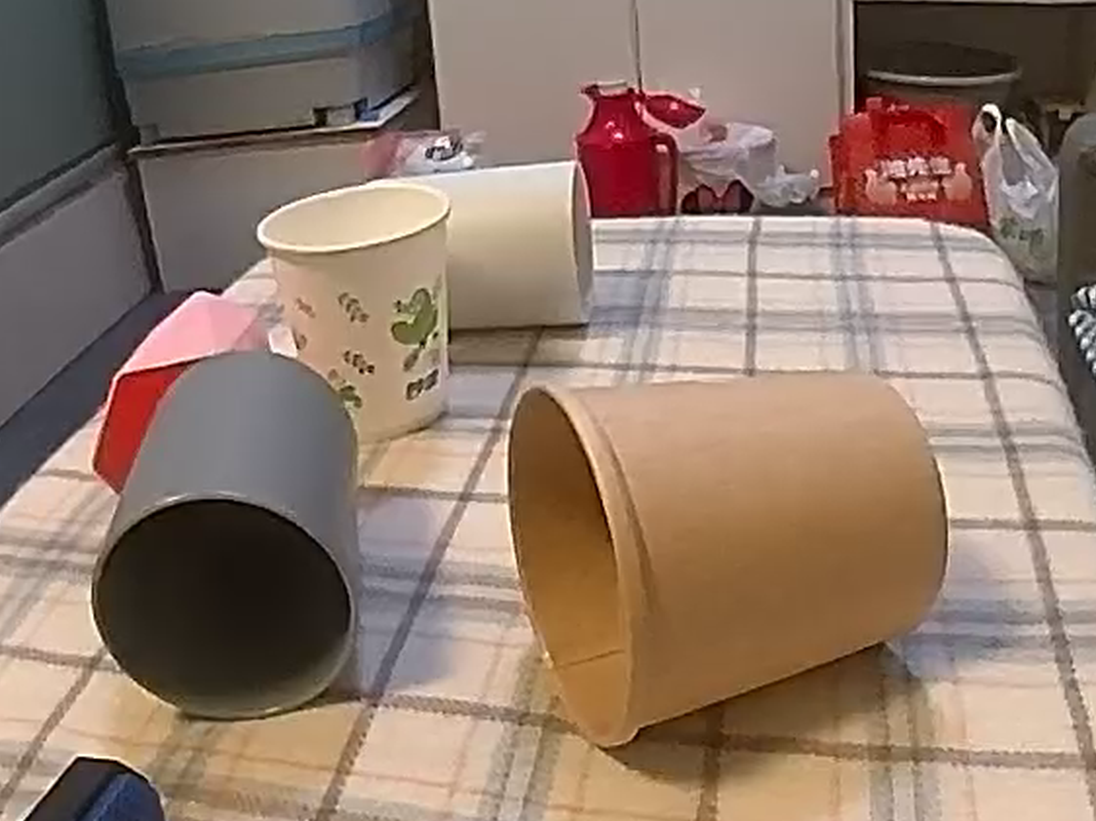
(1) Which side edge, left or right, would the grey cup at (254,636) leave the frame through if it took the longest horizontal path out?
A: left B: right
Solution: B: right
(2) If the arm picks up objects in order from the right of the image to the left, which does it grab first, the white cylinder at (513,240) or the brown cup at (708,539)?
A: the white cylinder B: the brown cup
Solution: B: the brown cup
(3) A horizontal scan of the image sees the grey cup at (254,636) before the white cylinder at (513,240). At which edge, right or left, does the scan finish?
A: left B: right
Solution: B: right
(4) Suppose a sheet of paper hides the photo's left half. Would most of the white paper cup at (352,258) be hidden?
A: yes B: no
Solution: A: yes
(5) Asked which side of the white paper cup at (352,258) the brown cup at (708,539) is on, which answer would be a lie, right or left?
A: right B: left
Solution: B: left
